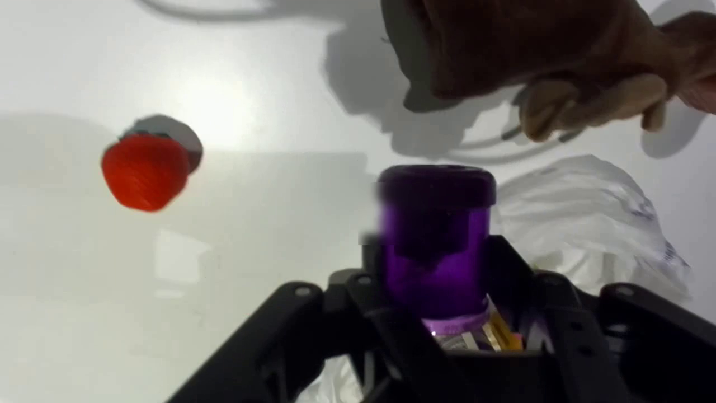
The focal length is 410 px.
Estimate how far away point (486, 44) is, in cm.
20.5
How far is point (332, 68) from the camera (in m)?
0.252
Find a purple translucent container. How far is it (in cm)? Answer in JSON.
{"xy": [436, 196], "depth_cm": 14.0}
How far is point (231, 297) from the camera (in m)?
0.318
